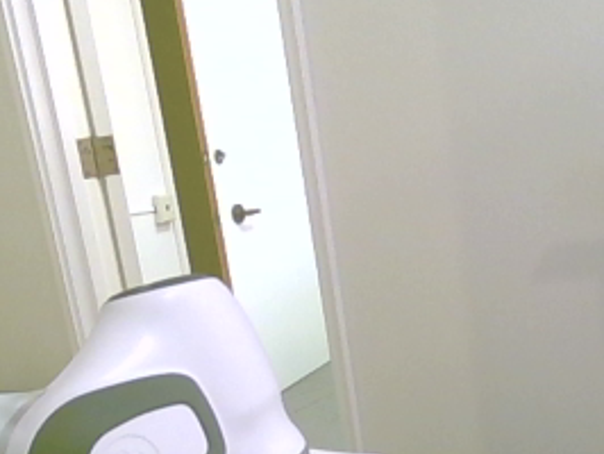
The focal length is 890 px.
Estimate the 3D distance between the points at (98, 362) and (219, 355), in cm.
6.7
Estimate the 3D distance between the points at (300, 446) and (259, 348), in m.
0.066
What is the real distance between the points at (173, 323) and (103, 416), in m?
0.074
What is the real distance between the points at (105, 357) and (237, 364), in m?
0.075
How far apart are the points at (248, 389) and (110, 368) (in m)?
0.082
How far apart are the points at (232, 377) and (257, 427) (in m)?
0.035
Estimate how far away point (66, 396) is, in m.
0.467
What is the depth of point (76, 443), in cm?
45.0
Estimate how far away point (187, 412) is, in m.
0.487
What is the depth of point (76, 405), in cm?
46.1
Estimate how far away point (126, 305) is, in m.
0.510
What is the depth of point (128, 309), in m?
0.508
